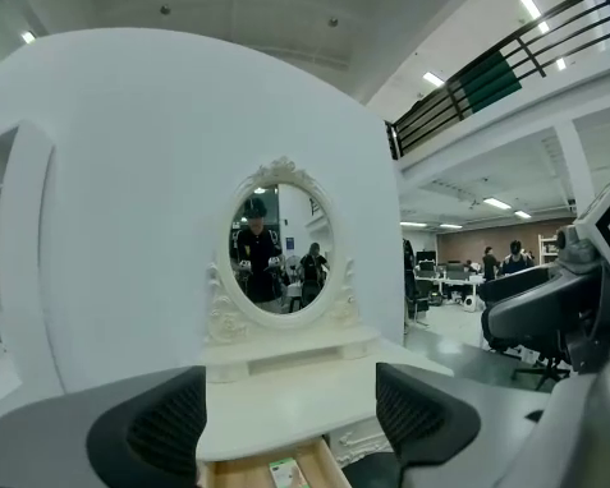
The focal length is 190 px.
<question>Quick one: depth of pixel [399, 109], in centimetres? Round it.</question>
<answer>462 cm</answer>
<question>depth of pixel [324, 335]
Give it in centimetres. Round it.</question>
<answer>77 cm</answer>
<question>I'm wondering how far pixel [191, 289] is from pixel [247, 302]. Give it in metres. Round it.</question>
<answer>0.23 m</answer>
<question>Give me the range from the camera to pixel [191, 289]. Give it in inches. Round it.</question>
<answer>27 in</answer>
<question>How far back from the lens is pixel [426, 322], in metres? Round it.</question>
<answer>3.73 m</answer>
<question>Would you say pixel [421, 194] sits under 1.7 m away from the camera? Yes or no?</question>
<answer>no</answer>
